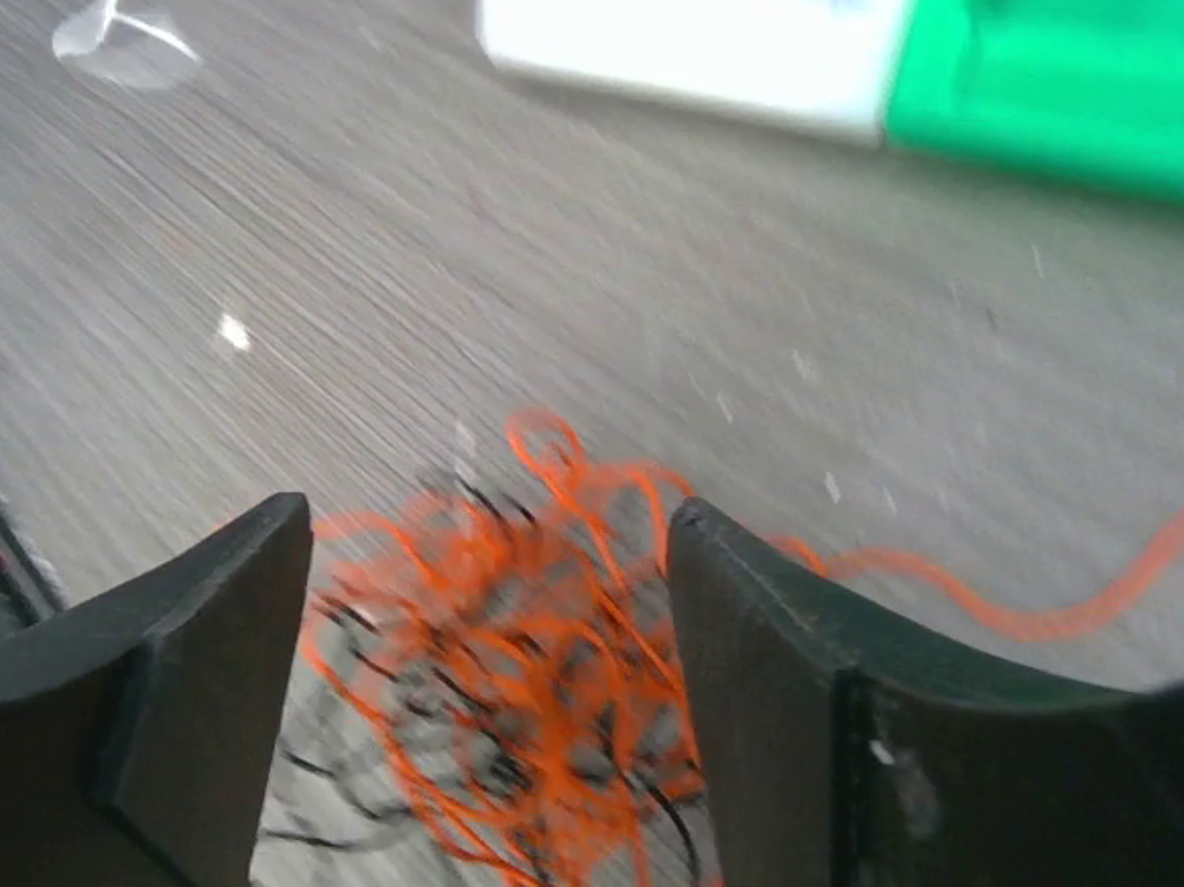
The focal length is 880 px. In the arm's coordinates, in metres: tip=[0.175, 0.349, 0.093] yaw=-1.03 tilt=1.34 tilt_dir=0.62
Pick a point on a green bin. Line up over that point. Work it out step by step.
Green bin: pixel (1089, 57)
Spot straight below the gripper: (600, 622)
Gap right in the image ≈ 0.126 m
Gap up in the image ≈ 0.103 m
Image right, in the arm's axes = (cos(yaw), sin(yaw)) = (cos(-1.03), sin(-1.03)) = (0.515, -0.857)
Image up, in the arm's axes = (-sin(yaw), cos(yaw)) = (0.857, 0.515)
Move = gap right × image right + gap up × image up = 0.126 × (0.515, -0.857) + 0.103 × (0.857, 0.515) = (0.153, -0.055) m
Goal = tip + move = (0.175, 0.349) + (0.153, -0.055) = (0.328, 0.294) m
Length of the move = √(0.153² + (-0.055)²) = 0.163 m
Lined up to begin with (within 0.02 m)? 0.163 ≥ 0.02, so no
